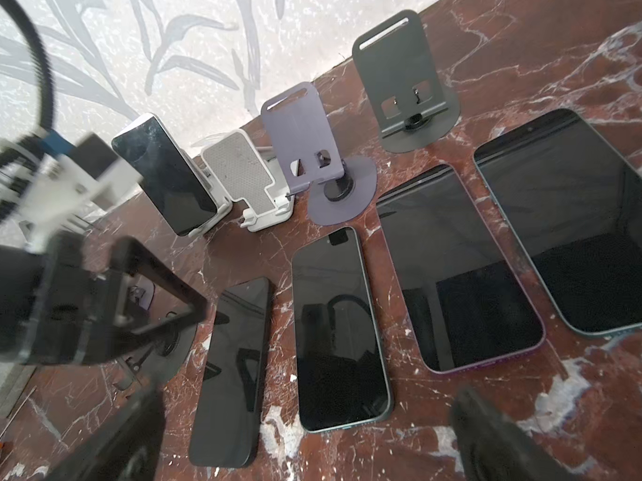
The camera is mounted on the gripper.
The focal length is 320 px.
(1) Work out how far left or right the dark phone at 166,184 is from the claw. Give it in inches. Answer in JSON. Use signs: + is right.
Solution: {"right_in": -7}
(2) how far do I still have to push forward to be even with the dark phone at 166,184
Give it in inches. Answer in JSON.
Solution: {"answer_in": 13}
